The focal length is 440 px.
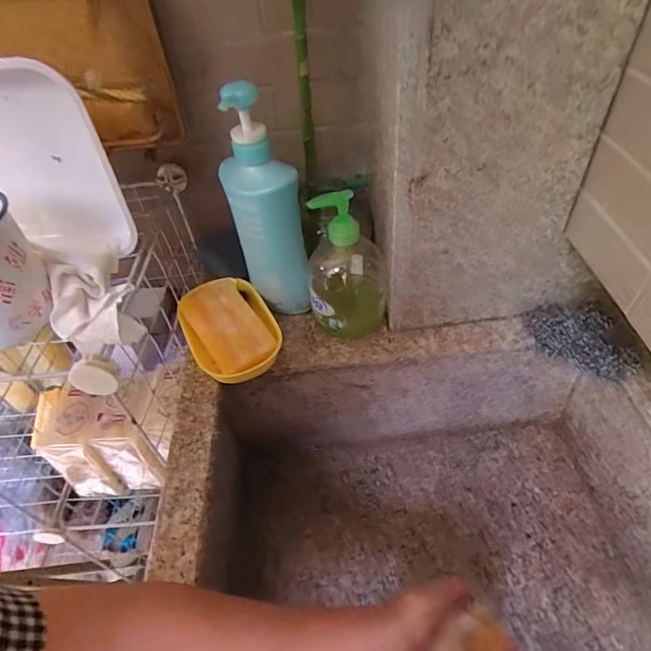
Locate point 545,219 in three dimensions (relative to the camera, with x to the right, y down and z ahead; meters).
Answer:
(0.210, -0.101, 0.422)

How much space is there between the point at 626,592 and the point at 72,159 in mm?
744

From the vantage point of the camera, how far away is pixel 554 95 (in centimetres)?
34.3

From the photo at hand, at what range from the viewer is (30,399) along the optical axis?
0.701 meters

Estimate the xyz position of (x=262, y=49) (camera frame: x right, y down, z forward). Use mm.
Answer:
(-74, -324, 520)

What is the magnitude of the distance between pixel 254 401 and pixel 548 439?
42.5cm

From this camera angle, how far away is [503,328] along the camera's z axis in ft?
1.666

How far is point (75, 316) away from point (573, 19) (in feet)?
1.438

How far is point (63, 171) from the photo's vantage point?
16.71 inches

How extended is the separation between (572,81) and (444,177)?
0.113m

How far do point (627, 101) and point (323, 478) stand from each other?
543mm

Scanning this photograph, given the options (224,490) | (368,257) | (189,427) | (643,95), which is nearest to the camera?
(643,95)

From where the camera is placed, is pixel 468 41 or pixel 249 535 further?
pixel 249 535

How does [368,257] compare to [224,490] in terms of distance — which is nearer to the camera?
[368,257]

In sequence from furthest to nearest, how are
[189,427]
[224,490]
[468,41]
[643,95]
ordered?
[224,490] → [189,427] → [643,95] → [468,41]

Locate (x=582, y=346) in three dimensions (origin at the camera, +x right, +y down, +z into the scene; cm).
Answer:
(26.2, 2.2, 45.2)

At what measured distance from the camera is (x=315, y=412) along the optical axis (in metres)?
0.588

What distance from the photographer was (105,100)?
480 mm

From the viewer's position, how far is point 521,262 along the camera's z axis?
46.0 centimetres

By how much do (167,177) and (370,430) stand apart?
435mm

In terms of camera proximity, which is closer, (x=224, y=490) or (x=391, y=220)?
(x=391, y=220)

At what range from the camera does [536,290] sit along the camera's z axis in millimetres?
490

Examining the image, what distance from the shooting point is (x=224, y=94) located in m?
0.401
